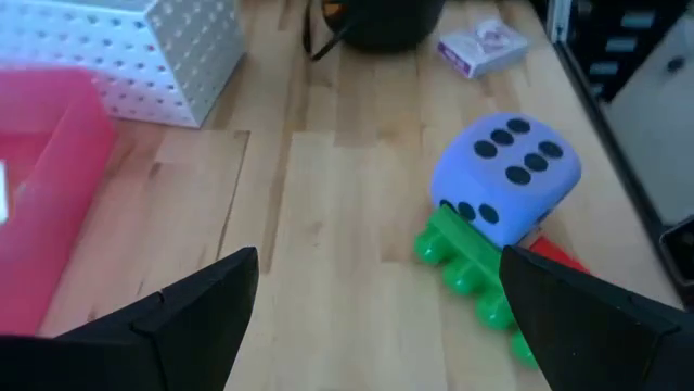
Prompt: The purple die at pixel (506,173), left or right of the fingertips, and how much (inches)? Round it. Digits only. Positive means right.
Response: +4

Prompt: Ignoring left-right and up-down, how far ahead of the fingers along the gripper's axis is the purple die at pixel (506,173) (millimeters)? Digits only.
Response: 133

